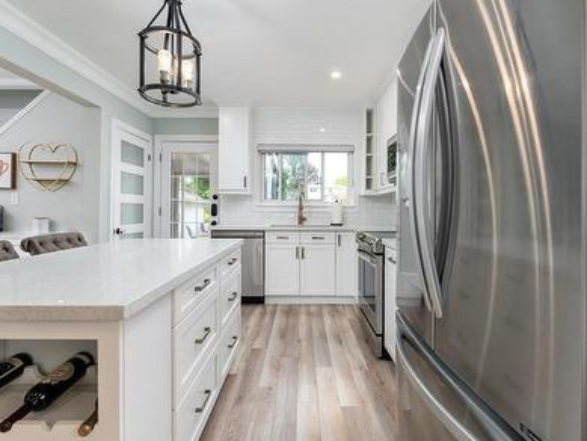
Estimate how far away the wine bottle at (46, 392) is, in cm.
96.4
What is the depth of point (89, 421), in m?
0.862
